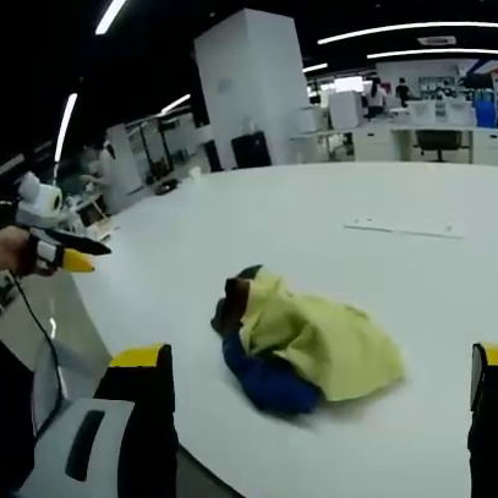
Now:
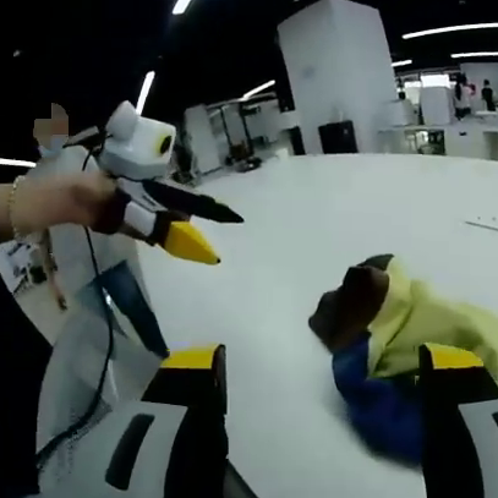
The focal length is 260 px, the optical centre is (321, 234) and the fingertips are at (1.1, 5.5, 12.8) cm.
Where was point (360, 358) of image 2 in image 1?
[236, 342]
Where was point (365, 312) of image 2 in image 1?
[235, 310]
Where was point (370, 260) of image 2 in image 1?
[244, 271]
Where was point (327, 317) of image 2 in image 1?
[219, 317]
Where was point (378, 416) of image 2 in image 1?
[253, 381]
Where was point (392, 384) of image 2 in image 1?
[262, 358]
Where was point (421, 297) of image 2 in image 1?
[273, 294]
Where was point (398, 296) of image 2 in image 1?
[261, 295]
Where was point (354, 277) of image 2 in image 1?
[229, 286]
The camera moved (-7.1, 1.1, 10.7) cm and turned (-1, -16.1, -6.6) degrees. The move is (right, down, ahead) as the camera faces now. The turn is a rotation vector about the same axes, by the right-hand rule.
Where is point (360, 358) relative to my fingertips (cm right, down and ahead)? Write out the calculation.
Same point in image 1: (236, 342)
Lens distortion: too large to triangulate
Depth ≈ 21.6 cm
Right of the camera ≈ 3.6 cm
Down from the camera ≈ 11.4 cm
From the fingertips = (right, down, depth) − fingertips = (3.6, 11.4, 21.6) − (1.1, 5.5, 12.8) = (2.5, 5.9, 8.8) cm
Would the fingertips close on that exact spot? no
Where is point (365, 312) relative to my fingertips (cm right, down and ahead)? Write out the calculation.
Same point in image 1: (235, 310)
Lens distortion: too large to triangulate
Depth ≈ 24.9 cm
Right of the camera ≈ 4.4 cm
Down from the camera ≈ 7.8 cm
From the fingertips = (right, down, depth) − fingertips = (4.4, 7.8, 24.9) − (1.1, 5.5, 12.8) = (3.3, 2.3, 12.1) cm
Would the fingertips close on that exact spot? no
